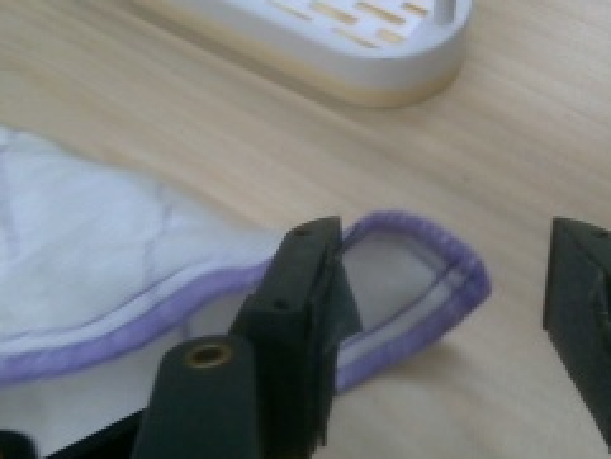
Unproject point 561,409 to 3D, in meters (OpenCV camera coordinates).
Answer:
(0.072, 0.051, 0.146)

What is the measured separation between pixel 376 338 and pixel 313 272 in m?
0.078

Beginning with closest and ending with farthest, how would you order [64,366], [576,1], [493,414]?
[64,366], [493,414], [576,1]

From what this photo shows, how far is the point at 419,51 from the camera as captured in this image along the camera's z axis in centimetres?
18.2

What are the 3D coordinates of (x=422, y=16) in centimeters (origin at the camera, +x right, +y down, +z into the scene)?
(4.5, -8.3, 20.9)

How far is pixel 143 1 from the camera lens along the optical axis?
0.801ft

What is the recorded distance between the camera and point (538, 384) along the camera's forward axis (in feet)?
0.493

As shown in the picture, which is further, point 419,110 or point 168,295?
point 419,110

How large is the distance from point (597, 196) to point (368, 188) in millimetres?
78

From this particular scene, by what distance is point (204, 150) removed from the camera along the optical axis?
0.678ft

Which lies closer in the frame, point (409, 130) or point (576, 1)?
point (409, 130)

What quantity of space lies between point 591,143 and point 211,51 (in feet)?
0.501

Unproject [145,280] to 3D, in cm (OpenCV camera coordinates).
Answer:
(-3.2, 1.0, 11.9)

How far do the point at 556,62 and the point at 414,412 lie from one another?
5.77 inches

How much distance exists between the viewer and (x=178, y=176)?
0.666 ft

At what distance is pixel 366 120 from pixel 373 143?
1.1 cm

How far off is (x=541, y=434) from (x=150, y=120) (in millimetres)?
172

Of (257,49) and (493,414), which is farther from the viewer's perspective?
(257,49)

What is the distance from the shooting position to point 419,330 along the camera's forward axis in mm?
149

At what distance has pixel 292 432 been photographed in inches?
2.77

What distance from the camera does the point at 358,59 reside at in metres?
0.186

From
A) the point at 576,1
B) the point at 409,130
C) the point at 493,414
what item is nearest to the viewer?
the point at 493,414

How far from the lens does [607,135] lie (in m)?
0.186
